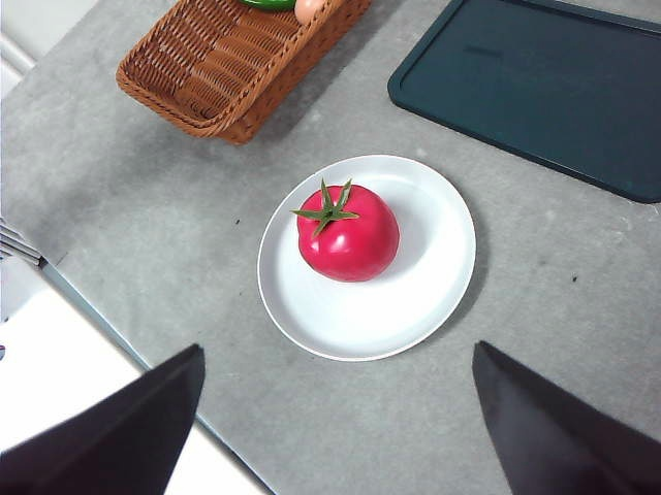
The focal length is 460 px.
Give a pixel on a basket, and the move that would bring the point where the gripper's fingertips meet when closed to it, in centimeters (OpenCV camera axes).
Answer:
[231, 63], offset (-12.7, -24.7, 43.1)

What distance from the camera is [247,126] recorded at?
0.48 m

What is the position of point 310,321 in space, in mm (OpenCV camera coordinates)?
(-24, 63, 388)

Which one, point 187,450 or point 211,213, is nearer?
point 187,450

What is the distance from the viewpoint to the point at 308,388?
0.37 meters

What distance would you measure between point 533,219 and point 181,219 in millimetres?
338

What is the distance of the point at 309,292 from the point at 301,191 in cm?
9.6

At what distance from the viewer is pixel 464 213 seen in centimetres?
37.4

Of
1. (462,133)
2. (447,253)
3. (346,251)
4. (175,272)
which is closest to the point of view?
(346,251)

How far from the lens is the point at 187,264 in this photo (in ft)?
1.50

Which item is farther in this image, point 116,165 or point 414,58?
point 116,165

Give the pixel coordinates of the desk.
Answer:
[135,205]

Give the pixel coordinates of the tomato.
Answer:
(347, 233)

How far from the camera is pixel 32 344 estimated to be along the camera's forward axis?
1.551 feet

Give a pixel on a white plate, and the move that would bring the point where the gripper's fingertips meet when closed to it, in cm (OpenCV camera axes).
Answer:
(413, 299), offset (5.9, 1.3, 24.7)

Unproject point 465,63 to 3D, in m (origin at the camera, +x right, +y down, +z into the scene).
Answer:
(0.122, -0.177, 0.451)

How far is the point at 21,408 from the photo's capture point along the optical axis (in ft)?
1.46

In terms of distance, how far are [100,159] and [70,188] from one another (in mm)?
49

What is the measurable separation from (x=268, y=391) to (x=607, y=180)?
12.32 inches

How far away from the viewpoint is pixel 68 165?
577 mm

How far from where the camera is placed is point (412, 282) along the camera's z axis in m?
0.38
